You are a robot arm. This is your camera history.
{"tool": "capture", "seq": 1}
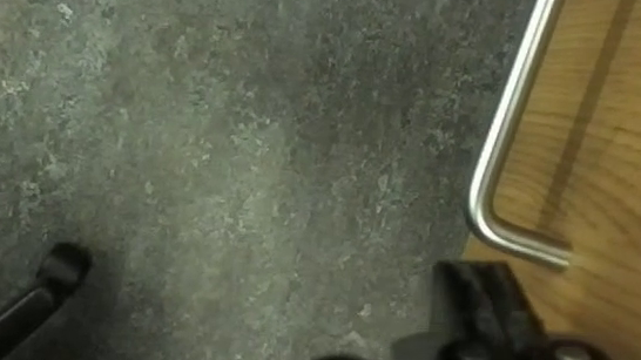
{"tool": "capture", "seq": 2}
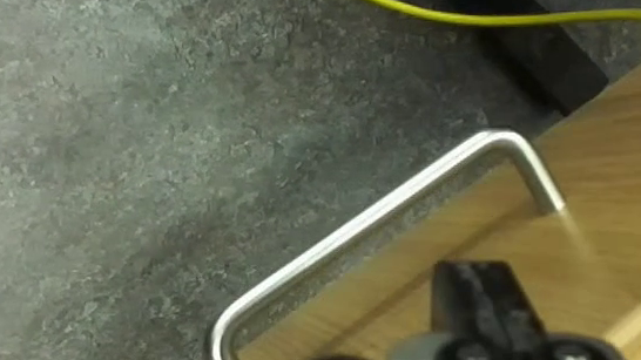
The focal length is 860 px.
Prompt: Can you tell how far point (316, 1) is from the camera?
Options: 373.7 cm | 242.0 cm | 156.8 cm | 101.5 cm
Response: 101.5 cm

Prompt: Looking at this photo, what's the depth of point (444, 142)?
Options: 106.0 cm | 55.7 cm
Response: 106.0 cm

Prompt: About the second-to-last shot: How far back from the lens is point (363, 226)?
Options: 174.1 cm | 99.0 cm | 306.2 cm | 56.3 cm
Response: 99.0 cm

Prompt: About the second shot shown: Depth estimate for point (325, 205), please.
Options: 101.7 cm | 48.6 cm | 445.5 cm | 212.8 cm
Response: 101.7 cm

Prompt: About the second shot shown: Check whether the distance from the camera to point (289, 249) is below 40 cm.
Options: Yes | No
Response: No

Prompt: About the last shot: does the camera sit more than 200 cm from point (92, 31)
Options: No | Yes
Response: No

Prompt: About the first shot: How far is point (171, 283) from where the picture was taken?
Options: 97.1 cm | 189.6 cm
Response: 97.1 cm

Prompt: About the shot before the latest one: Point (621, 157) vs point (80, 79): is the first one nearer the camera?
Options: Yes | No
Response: Yes

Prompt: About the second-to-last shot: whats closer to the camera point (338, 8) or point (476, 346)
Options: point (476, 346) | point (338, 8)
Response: point (476, 346)

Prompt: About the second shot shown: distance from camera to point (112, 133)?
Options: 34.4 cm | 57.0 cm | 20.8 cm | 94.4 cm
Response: 94.4 cm

